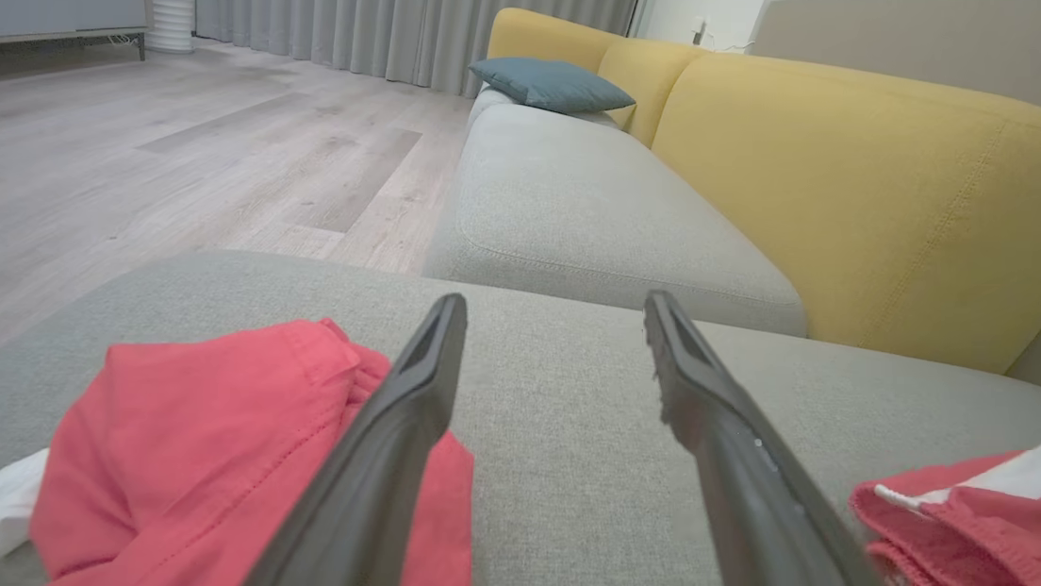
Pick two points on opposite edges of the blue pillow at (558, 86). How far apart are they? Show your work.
Physical size: about 64.2 cm
Opposite edges: (469, 66), (633, 103)
Size in pixels = sqrt((633 - 469)^2 + (103 - 66)^2) = 168 px
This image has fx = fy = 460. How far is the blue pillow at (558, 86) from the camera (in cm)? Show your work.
Distance = focal length * physical size / size in pixels = 460 * 64.2 / 168 = 175.8 cm
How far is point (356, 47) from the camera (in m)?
3.289
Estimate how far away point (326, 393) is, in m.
0.184
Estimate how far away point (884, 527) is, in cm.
25.1
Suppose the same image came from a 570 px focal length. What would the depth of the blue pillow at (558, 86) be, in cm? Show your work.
Distance = focal length * physical size / size in pixels = 570 * 64.2 / 168 = 217.8 cm
